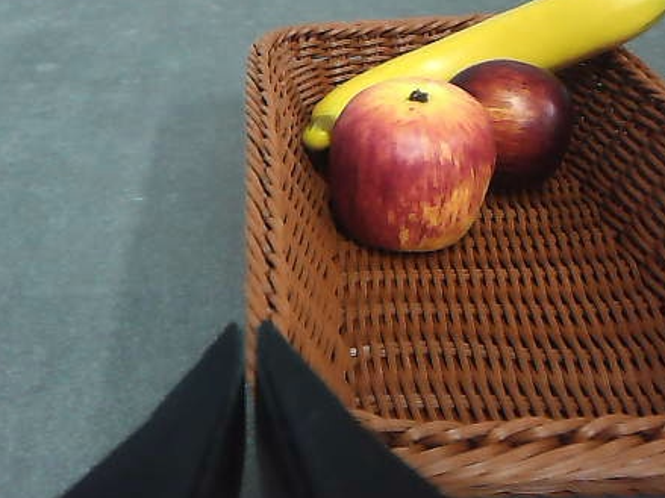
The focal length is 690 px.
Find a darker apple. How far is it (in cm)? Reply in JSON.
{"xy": [526, 114], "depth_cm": 30.8}
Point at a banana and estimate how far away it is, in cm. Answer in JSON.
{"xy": [514, 43], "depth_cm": 34.4}
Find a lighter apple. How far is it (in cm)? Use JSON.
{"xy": [411, 164], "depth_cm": 27.1}
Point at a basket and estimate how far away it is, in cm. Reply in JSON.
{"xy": [603, 314], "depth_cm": 27.5}
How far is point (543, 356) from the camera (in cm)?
25.8
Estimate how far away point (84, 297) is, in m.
0.305
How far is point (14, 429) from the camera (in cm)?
24.9
